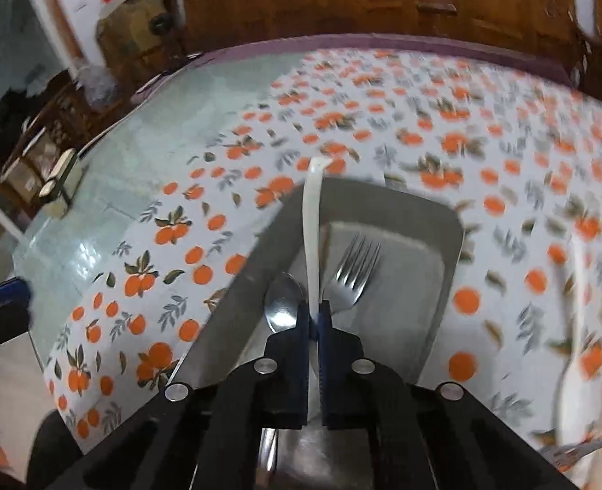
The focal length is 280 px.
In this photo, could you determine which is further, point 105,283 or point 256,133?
point 256,133

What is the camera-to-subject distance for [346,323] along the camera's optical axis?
0.192 metres

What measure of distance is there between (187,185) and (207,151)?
0.221 feet

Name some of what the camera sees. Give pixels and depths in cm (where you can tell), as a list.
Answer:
- metal spoon [283,298]: 19.4 cm
- grey metal tray [444,224]: 17.3 cm
- metal utensil [597,445]
- metal fork [356,266]: 21.5 cm

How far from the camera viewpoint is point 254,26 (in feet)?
3.838

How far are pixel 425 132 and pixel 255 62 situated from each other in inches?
20.52

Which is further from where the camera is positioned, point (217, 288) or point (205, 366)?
point (217, 288)

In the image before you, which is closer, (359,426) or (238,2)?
(359,426)

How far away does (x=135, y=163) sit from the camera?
0.447 meters

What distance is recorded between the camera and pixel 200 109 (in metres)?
0.501

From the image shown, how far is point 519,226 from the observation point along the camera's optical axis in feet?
0.644

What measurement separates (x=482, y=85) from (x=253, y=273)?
455mm

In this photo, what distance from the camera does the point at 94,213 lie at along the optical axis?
393 millimetres

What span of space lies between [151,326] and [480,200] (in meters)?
0.326

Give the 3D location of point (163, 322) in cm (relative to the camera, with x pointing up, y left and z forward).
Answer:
(-7.0, 12.5, 22.9)

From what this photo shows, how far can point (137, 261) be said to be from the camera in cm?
28.4

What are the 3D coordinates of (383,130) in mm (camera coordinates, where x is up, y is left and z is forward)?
(137, -99, 311)

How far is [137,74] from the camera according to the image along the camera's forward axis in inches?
50.60
